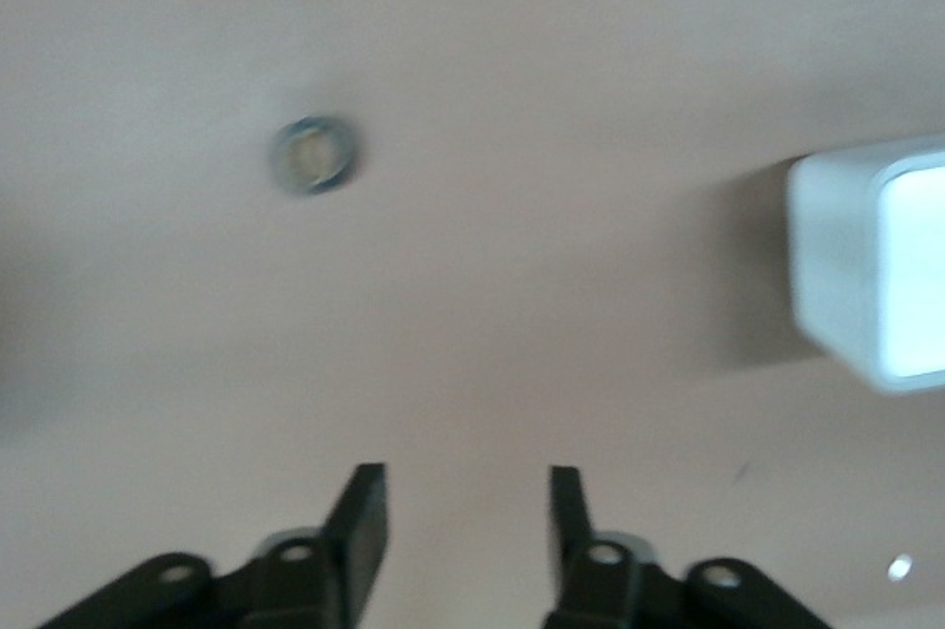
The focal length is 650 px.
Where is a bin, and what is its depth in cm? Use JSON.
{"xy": [910, 261], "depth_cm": 38.3}
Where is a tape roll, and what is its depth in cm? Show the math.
Location: (315, 156)
Opposite edges: (270, 155), (358, 155)
Apparent size = 358 − 270 = 88 px
True size ≈ 6.5 cm
Depth = focal length × true size / apparent size = 650 × 6.5 / 88 = 48.0 cm
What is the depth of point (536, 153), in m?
0.478
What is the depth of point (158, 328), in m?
0.504
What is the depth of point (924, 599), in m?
0.598
